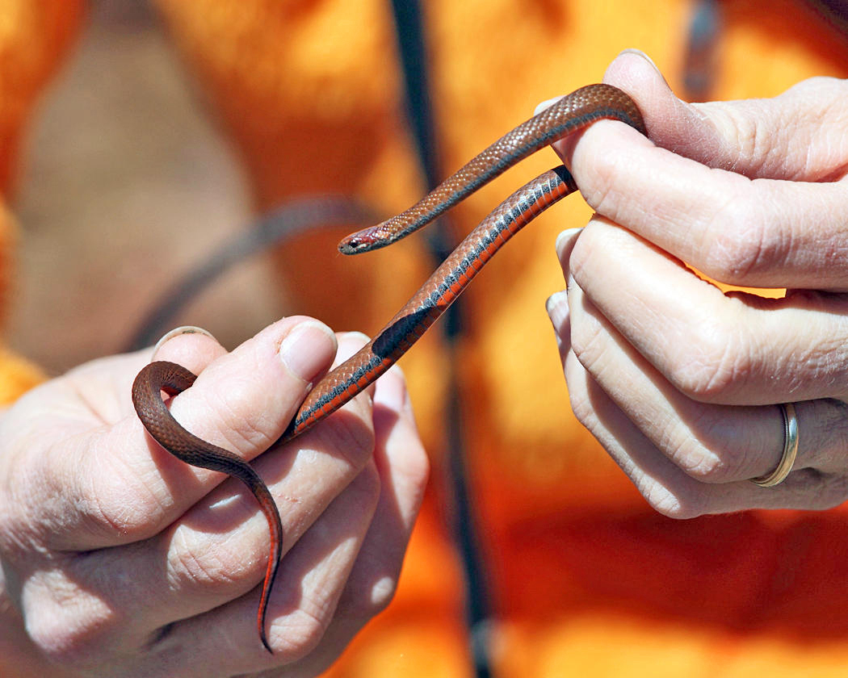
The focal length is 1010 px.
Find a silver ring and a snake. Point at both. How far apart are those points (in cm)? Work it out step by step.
Silver ring: at (787, 450), depth ≈ 19.1 cm
Snake: at (417, 308), depth ≈ 20.7 cm
Difference in the image plane ≈ 7.5 cm
Depth difference = 20.7 - 19.1 = 1.6 cm
Straight-line distance = √(difference in the image plane² + depth difference²) = √(7.5² + 1.6²) = 7.7 cm
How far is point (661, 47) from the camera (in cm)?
27.3
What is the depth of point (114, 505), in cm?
19.0
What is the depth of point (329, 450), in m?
0.205
